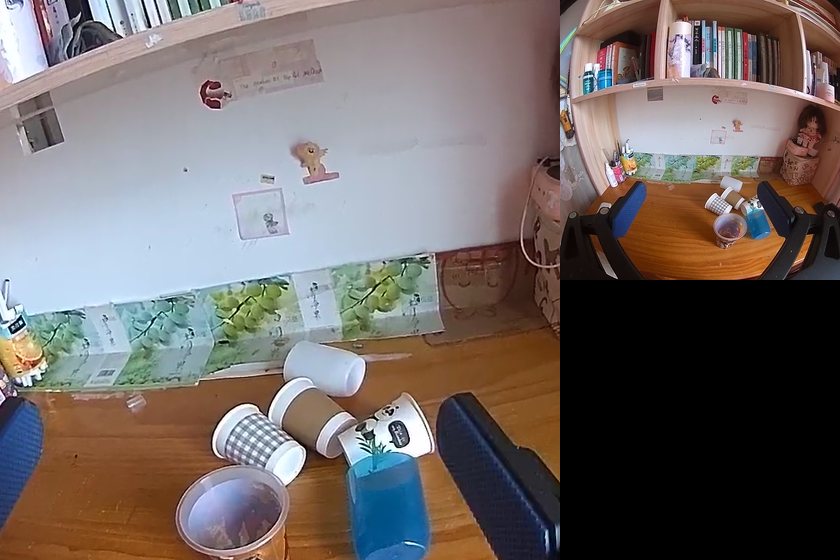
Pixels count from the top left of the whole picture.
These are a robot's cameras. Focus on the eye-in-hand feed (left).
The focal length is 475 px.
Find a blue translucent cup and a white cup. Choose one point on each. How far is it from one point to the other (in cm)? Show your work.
Blue translucent cup: at (388, 509), depth: about 35.4 cm
White cup: at (326, 365), depth: about 57.1 cm
Difference in the image plane: about 8.8 cm
Depth difference = 57.1 - 35.4 = 21.7 cm
Distance = sqrt(difference in the image plane^2 + depth difference^2) = sqrt(8.8^2 + 21.7^2) = 23.4 cm
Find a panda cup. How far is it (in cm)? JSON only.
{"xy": [388, 434], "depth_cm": 43.1}
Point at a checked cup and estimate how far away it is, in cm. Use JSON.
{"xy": [257, 441], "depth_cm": 47.0}
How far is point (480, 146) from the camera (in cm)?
57.3
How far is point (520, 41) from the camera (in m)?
0.499
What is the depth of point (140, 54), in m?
0.316
